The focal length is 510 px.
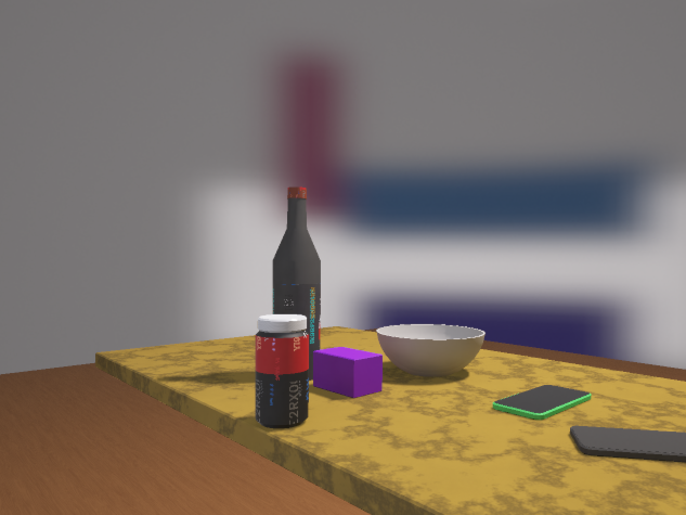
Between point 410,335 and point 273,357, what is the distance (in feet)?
1.377

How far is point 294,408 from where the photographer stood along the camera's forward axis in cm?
56.9

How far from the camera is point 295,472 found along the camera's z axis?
0.516 meters

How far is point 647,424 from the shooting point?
56.7cm

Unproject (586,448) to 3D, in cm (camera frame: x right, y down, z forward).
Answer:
(23.8, 18.7, 47.9)

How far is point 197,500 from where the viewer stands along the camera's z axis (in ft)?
6.508

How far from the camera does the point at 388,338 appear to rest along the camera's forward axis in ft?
2.638

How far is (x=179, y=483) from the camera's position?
2142 mm

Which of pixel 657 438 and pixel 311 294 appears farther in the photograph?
pixel 311 294

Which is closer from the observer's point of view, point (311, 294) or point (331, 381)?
point (331, 381)

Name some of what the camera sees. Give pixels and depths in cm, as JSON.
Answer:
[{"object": "bowl", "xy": [430, 351], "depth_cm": 76.8}, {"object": "jar", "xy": [282, 371], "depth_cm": 56.4}, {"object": "bottle", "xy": [298, 272], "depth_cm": 78.8}, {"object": "block", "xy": [348, 371], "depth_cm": 69.8}]

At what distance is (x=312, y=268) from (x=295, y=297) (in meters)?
0.053

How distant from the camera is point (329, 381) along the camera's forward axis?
0.727 metres

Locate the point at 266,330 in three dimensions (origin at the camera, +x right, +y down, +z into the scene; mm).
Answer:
(-85, 82, 571)

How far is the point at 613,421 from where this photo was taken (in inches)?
22.86

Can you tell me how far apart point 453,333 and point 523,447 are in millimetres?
419

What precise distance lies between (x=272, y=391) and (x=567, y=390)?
411mm

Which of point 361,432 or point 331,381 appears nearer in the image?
point 361,432
